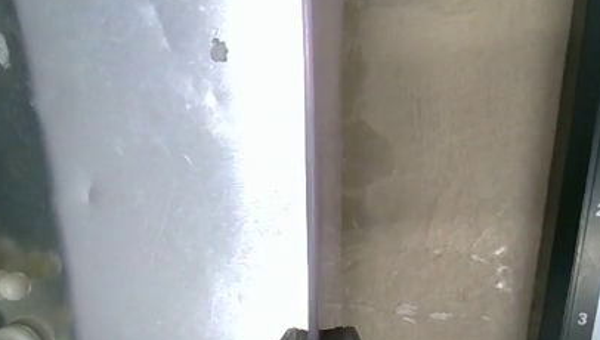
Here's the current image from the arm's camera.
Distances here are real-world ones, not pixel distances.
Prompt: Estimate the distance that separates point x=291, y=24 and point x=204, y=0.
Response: 2.2 centimetres

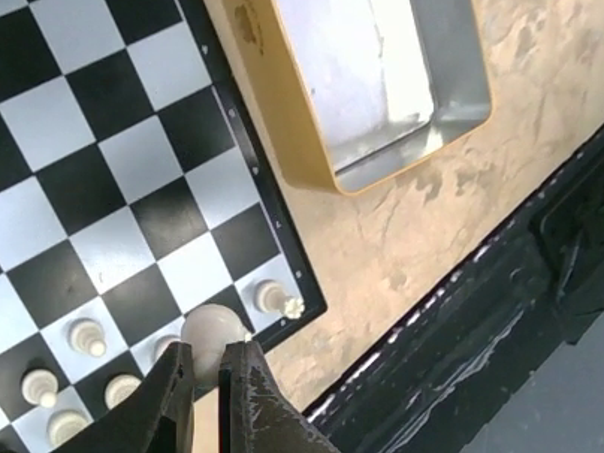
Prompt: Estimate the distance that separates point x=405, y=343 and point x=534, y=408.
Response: 14.1 centimetres

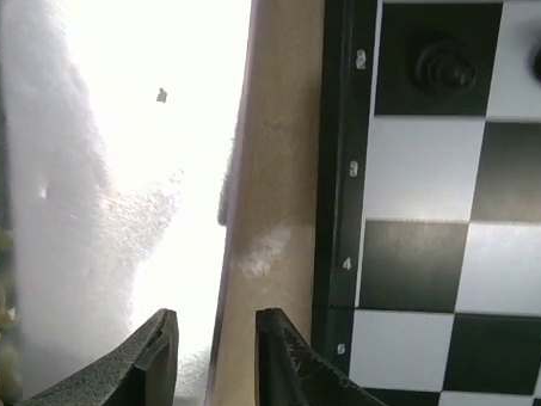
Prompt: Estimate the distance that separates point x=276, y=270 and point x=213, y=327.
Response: 3.5 centimetres

